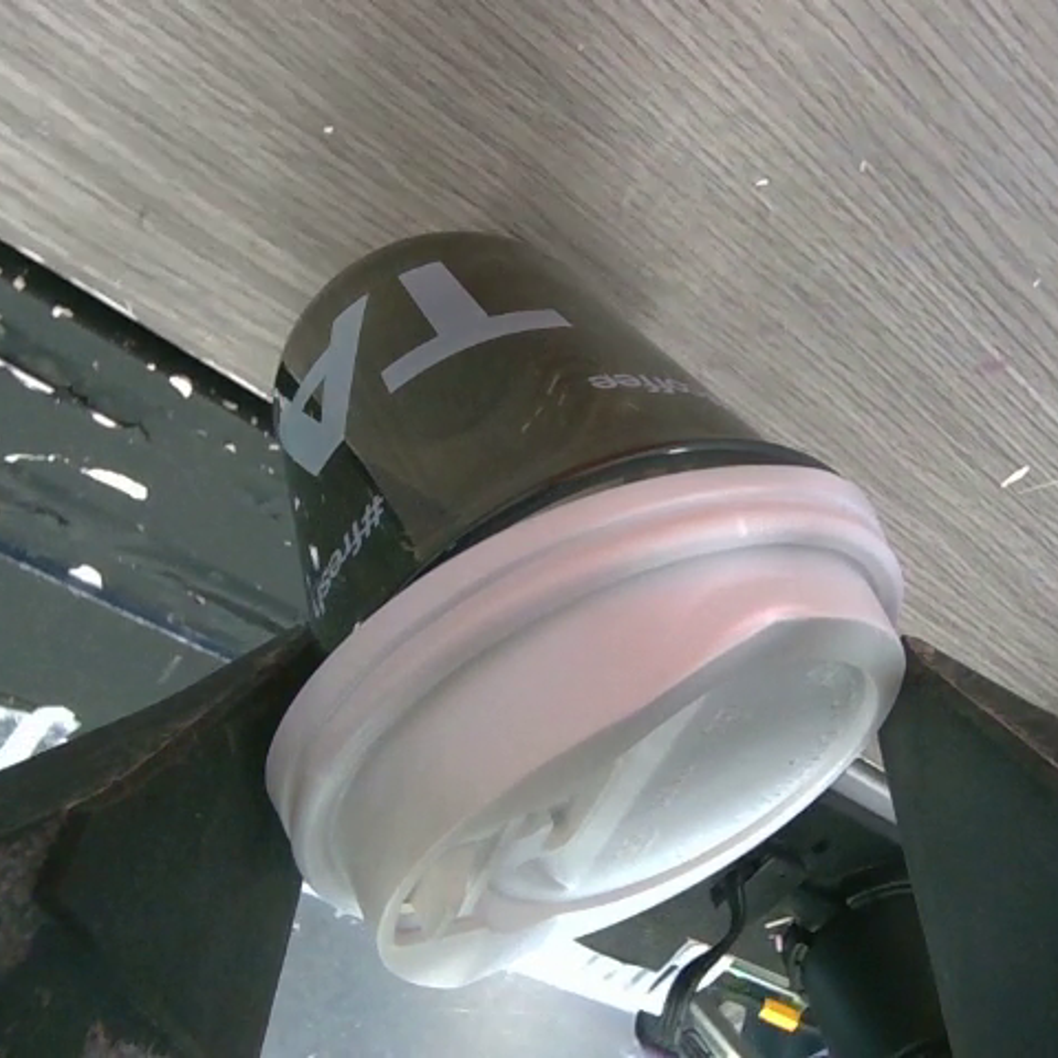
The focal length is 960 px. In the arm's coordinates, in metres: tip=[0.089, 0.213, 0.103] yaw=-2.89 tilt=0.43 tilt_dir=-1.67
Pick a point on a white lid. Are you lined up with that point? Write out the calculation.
White lid: pixel (607, 695)
Where the gripper would land: (550, 437)
Error right in the image ≈ -0.007 m, ignoring height (the point only appears right of the landing spot because of the viewpoint)
Error up in the image ≈ 0.028 m, ignoring height (the point only appears below the landing spot because of the viewpoint)
Image right, in the arm's axes = (cos(yaw), sin(yaw)) = (cos(-2.89), sin(-2.89)) = (-0.969, -0.249)
Image up, in the arm's axes = (-sin(yaw), cos(yaw)) = (0.249, -0.969)
Move = error right * image right + error up * image up = -0.007 * (-0.969, -0.249) + 0.028 * (0.249, -0.969) = (0.014, -0.025) m
Goal = tip + move = (0.089, 0.213) + (0.014, -0.025) = (0.103, 0.188) m
Distance to move = sqrt(0.014^2 + (-0.025)^2) = 0.029 m
Lined up (within 0.02 m)? 0.029 >= 0.02, so no
